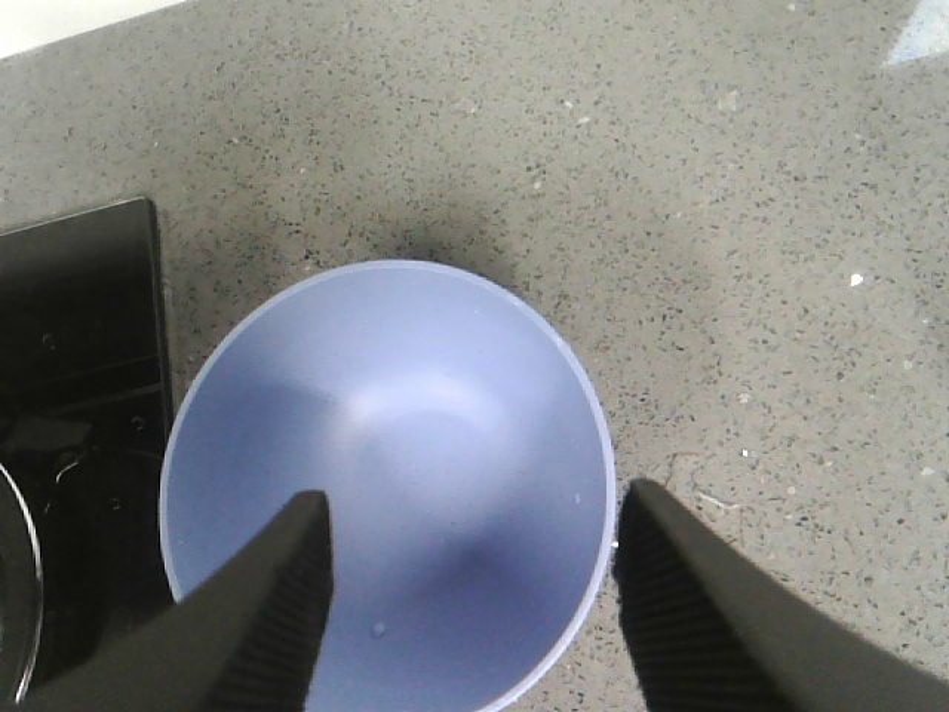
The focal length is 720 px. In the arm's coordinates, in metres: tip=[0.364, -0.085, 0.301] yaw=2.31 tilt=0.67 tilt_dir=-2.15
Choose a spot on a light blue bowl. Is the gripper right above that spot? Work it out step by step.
Light blue bowl: at (404, 389)
Going straight down, the gripper lands at: (565, 544)
Error right in the picture ≈ -0.066 m
Error up in the picture ≈ 0.066 m
Picture right, in the arm's axes = (cos(yaw), sin(yaw)) = (cos(2.31), sin(2.31)) = (-0.674, 0.739)
Picture up, in the arm's axes = (-sin(yaw), cos(yaw)) = (-0.739, -0.674)
Move = error right × picture right + error up × picture up = -0.066 × (-0.674, 0.739) + 0.066 × (-0.739, -0.674) = (-0.004, -0.093) m
Target = tip + move = (0.364, -0.085) + (-0.004, -0.093) = (0.360, -0.178) m
Distance to move = √((-0.004)² + (-0.093)²) = 0.093 m
Lined up (within 0.02 m)? 0.093 ≥ 0.02, so no
